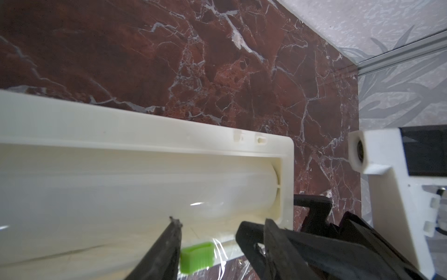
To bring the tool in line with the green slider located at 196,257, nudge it left.
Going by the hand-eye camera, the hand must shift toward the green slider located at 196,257 down.
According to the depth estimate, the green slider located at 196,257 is 0.10 m from the camera.
